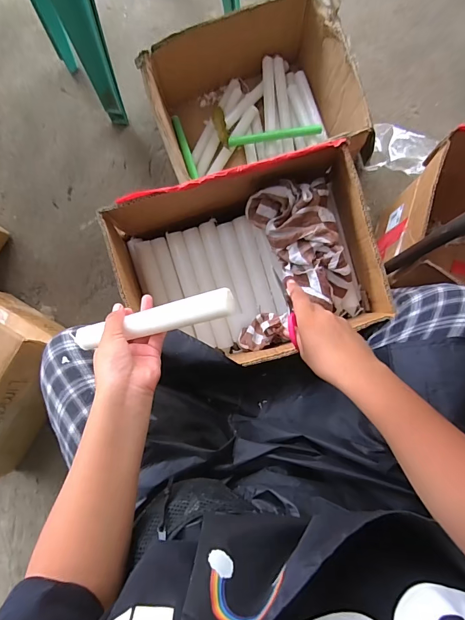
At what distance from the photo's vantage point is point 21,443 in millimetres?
892

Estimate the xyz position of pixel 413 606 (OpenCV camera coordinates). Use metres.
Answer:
(0.105, 0.173, 0.208)

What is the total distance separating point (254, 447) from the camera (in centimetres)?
42.9

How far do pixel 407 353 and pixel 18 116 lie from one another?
4.090ft

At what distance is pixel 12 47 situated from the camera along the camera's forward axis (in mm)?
1115

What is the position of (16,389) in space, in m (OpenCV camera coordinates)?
(-0.465, 0.173, 0.759)

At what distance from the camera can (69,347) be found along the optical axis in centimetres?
49.6

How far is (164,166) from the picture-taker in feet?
3.484

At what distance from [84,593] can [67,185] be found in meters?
1.047

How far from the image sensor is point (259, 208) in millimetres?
554

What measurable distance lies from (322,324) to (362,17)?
111.0 centimetres

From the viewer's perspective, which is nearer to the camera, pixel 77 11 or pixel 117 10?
pixel 77 11

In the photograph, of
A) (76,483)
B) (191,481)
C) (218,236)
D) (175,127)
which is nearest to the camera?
(76,483)

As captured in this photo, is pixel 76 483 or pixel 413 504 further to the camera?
pixel 413 504

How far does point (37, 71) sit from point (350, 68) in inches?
35.39

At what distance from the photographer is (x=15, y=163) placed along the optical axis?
3.511 ft

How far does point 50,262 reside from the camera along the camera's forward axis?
1.049 m

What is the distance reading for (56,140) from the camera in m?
1.069

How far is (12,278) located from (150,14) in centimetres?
87.7

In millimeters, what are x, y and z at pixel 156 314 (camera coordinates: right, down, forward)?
(-86, 6, 408)

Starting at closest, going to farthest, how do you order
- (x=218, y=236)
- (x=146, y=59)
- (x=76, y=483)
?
(x=76, y=483) → (x=218, y=236) → (x=146, y=59)

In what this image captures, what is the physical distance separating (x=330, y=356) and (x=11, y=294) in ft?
3.120

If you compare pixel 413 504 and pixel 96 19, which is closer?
pixel 413 504
